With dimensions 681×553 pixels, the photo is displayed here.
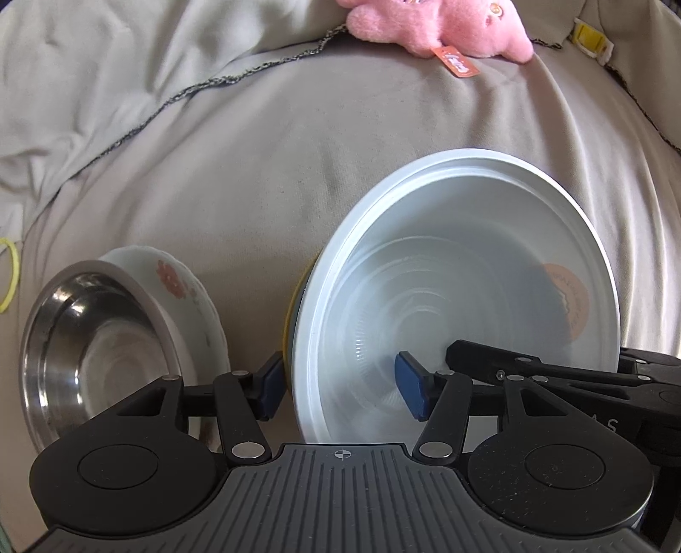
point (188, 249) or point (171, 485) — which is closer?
point (171, 485)

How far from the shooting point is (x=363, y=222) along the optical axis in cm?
9.8

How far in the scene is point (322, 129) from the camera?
26.5cm

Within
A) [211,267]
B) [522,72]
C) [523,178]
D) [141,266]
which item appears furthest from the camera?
[522,72]

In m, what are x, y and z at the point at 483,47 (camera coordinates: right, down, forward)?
(0.170, -0.280, 0.276)

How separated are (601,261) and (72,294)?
0.315 meters

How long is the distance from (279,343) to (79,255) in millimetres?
245

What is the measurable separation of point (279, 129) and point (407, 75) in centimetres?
15.1

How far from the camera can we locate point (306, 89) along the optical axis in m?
0.284

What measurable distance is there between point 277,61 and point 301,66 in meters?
0.037

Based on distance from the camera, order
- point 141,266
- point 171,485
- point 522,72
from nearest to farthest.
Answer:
point 171,485, point 141,266, point 522,72

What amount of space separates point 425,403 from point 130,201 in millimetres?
310

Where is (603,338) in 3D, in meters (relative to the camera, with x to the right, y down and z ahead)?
(0.122, 0.026, 0.108)

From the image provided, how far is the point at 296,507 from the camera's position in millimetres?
45

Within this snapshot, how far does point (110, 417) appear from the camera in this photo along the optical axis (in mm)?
60

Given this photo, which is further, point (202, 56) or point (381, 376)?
point (202, 56)

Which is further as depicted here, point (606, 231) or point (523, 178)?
point (606, 231)

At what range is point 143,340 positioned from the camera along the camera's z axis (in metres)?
0.199

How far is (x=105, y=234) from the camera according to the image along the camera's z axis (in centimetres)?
25.3

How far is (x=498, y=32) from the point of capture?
0.256 metres

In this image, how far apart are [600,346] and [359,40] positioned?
15.60 inches

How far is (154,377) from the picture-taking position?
19.4 cm

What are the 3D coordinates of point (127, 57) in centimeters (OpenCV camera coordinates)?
(-24.9, -26.2, 23.6)
